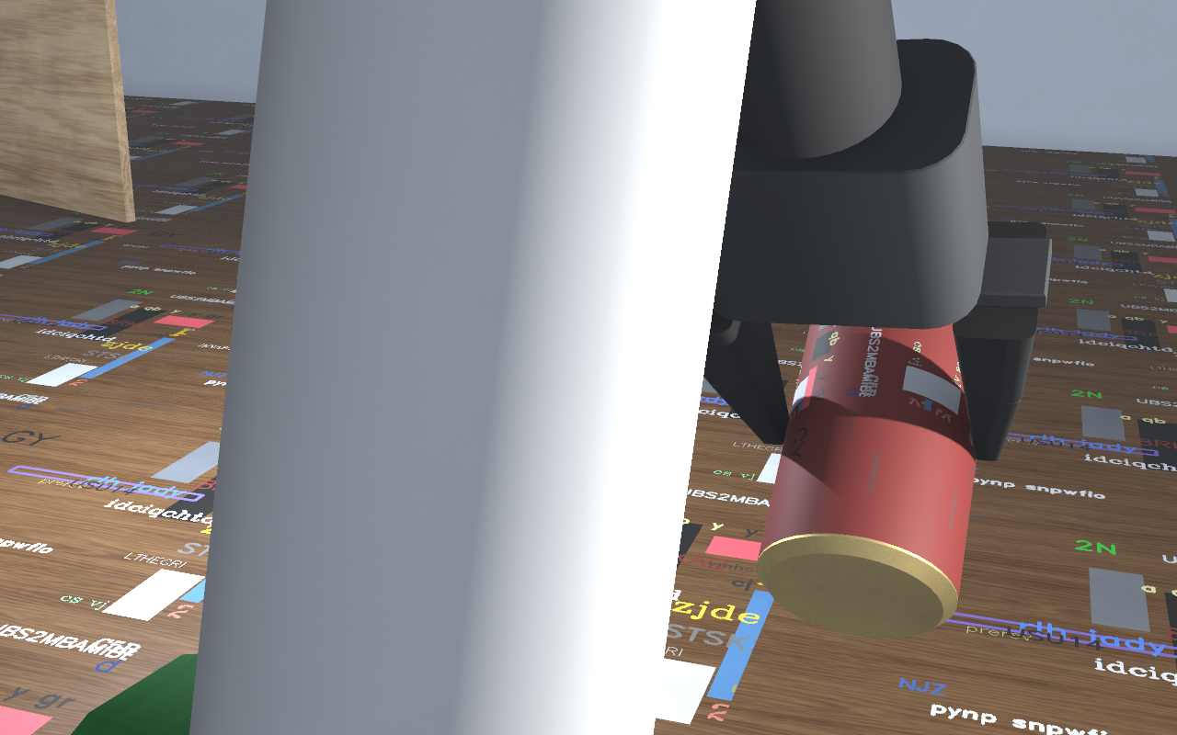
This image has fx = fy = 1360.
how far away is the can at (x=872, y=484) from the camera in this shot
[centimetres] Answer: ~43.2 cm
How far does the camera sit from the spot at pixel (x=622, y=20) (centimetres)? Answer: ~19.2 cm
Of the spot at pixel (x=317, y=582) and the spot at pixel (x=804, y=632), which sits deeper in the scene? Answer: the spot at pixel (x=804, y=632)
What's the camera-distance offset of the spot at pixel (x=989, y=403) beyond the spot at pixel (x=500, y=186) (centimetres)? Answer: ~23.0 cm
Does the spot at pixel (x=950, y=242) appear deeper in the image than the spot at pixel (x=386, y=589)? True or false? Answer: true
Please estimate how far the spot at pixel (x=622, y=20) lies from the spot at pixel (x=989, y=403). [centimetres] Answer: ~26.4 cm
